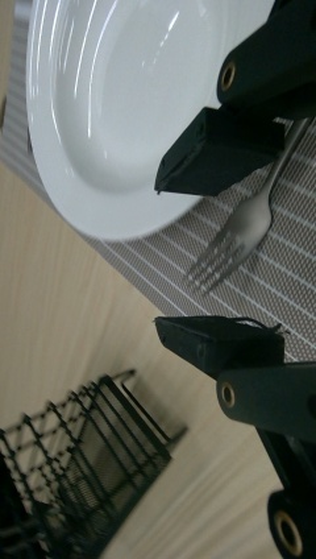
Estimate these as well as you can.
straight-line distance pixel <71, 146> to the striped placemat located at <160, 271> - 12 cm
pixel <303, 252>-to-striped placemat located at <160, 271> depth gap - 7 cm
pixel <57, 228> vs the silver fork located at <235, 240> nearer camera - The silver fork located at <235, 240>
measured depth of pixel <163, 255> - 21 cm
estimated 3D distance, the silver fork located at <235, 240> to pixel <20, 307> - 35 cm
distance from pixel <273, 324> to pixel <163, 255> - 9 cm
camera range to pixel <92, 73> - 22 cm
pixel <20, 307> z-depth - 41 cm
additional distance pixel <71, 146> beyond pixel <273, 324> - 7 cm
